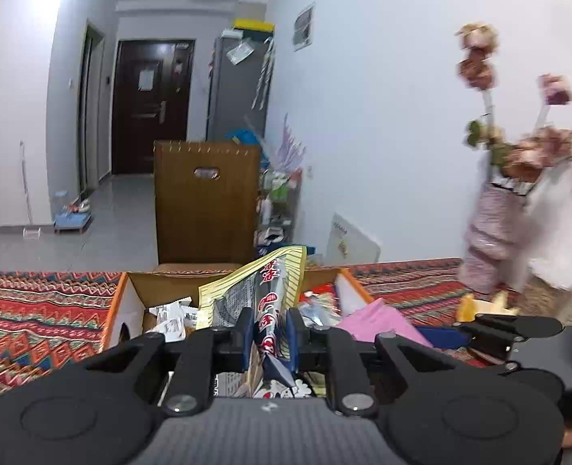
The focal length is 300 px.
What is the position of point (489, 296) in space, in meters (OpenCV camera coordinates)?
(0.454, 0.138, 0.550)

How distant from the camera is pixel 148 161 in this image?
4014 mm

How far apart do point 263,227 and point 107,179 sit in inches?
117.73

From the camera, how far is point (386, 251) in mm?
1130

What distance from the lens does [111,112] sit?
355.5 centimetres

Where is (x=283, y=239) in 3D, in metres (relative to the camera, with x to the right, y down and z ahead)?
(-0.018, 0.048, 2.053)

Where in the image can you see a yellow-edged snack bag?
(269, 291)

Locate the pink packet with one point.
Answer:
(382, 321)

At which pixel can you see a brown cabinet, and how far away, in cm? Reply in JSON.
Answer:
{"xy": [205, 202], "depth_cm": 102.5}

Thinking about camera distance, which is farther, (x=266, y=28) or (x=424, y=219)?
(x=266, y=28)

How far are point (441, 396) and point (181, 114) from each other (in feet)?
14.874

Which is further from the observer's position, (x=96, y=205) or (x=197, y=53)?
(x=197, y=53)

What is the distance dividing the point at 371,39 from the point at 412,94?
0.413m

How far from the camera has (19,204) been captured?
1804 millimetres

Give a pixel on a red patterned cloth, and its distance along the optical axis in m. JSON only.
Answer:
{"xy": [31, 319], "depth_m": 0.305}

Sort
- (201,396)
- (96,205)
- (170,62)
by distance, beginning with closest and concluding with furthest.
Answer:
(201,396) < (96,205) < (170,62)

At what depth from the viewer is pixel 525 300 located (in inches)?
18.18

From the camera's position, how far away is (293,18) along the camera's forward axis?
1.967m

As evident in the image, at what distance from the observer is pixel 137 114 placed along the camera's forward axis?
12.164 feet

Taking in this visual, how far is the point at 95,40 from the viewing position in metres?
2.524

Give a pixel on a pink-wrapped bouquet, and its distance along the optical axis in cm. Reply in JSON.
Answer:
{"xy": [515, 166], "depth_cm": 37.0}

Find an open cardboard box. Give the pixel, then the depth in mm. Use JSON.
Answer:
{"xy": [122, 311], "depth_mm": 305}

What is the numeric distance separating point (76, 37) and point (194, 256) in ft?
8.739
